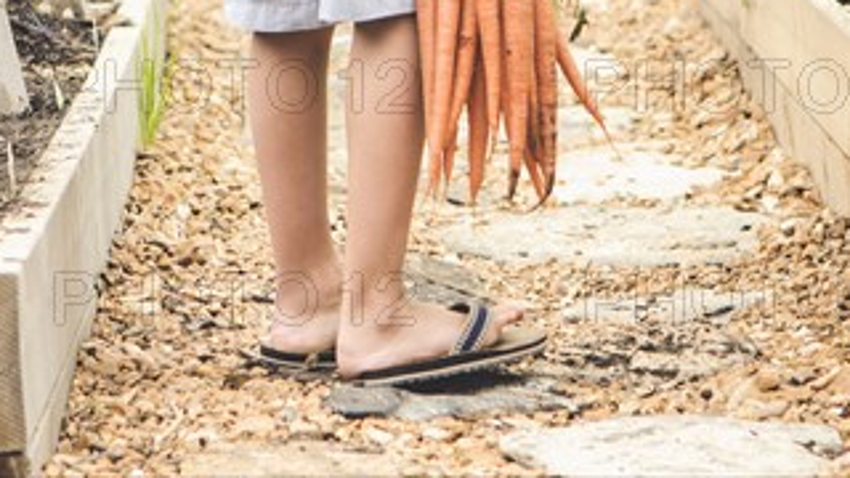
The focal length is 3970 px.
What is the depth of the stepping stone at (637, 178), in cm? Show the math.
Edge pixels: (557, 174), (725, 174)
Physical size ≈ 34.3 cm
Size in pixels = 725 − 557 = 168 px
Depth = focal length × physical size ÷ size in pixels = 3970 × 34.3 ÷ 168 = 810.5 cm
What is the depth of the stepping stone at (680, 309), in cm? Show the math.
Edge pixels: (566, 308), (764, 302)
Physical size ≈ 32.2 cm
Size in pixels = √((764 − 566)² + (308 − 302)²) = 198 px
Depth = focal length × physical size ÷ size in pixels = 3970 × 32.2 ÷ 198 = 645.6 cm
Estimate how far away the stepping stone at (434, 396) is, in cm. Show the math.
Edge pixels: (328, 408), (556, 391)
Physical size ≈ 32.2 cm
Size in pixels = √((556 − 328)² + (408 − 391)²) = 229 px
Depth = focal length × physical size ÷ size in pixels = 3970 × 32.2 ÷ 229 = 558.2 cm
